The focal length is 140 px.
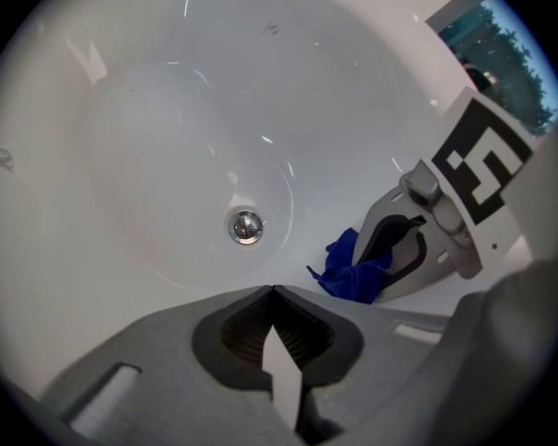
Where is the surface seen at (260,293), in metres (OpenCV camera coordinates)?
(-0.013, 0.050, 0.092)

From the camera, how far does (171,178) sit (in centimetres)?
23.4

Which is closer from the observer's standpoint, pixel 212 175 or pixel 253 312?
pixel 253 312

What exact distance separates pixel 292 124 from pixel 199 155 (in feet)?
0.695

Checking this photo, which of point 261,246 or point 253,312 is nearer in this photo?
point 253,312

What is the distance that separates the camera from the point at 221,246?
0.252 m

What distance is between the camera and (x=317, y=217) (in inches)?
11.24

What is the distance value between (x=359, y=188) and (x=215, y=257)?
0.300m

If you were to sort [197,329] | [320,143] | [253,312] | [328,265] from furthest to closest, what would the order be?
[320,143], [328,265], [253,312], [197,329]

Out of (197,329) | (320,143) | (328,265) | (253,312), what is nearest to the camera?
(197,329)

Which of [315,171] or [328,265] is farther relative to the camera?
[315,171]

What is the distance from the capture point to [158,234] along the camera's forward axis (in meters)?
0.210

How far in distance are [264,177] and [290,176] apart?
5.9 cm

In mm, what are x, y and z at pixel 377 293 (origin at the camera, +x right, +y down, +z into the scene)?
(110, 79, 127)

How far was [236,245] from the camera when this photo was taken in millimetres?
264

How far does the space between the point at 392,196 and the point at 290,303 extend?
15.3 cm

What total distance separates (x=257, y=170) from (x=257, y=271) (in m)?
0.216

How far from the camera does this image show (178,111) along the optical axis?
242 mm

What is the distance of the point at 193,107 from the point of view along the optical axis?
0.254 metres

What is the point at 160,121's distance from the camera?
22.7 centimetres

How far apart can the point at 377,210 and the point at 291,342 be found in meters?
0.162

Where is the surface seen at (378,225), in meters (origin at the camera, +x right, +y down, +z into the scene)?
(0.116, 0.003, 0.142)

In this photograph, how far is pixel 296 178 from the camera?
0.304m
